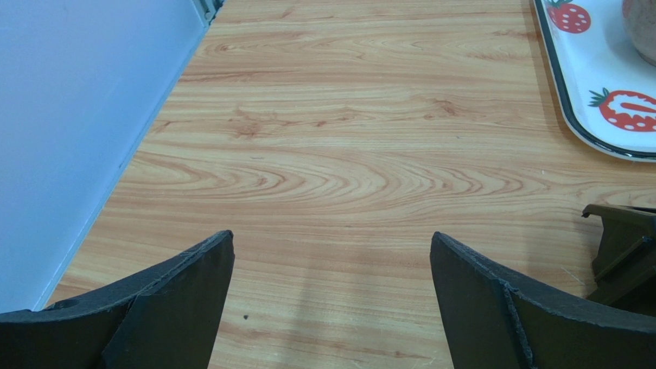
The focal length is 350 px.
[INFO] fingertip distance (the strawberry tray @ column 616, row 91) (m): 0.299
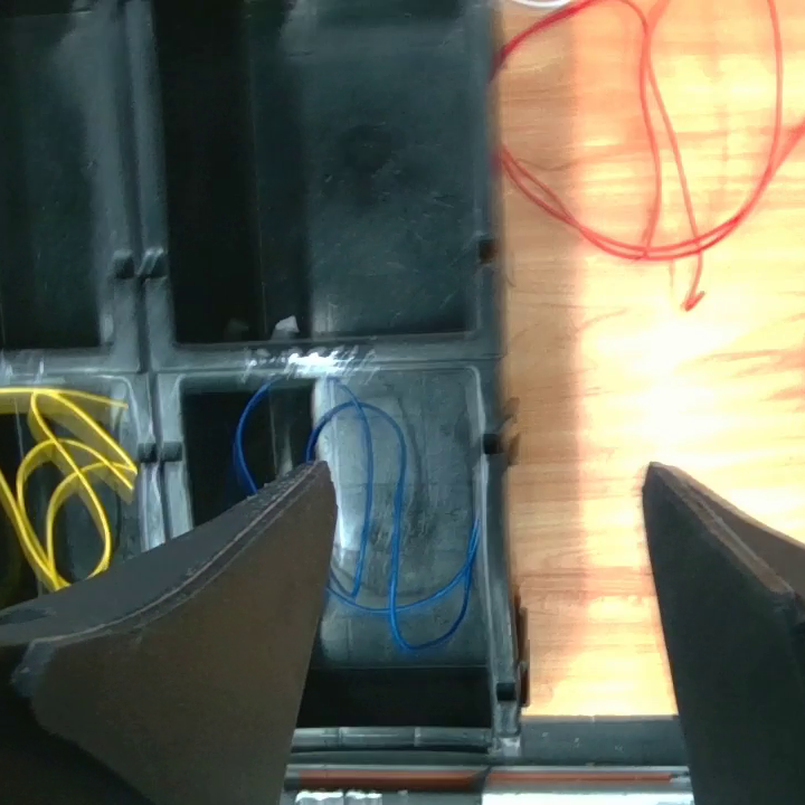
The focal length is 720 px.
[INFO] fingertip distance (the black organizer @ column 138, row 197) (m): 0.164
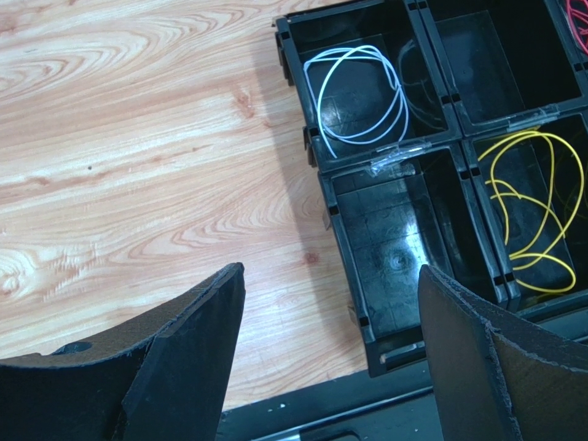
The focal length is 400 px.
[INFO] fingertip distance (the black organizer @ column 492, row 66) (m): 0.367
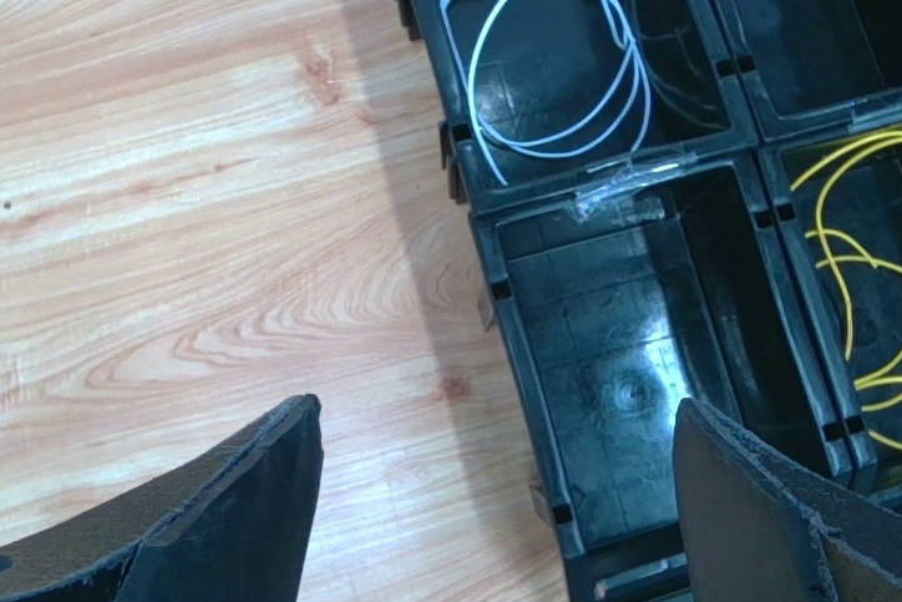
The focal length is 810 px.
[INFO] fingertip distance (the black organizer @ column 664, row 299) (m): 0.263
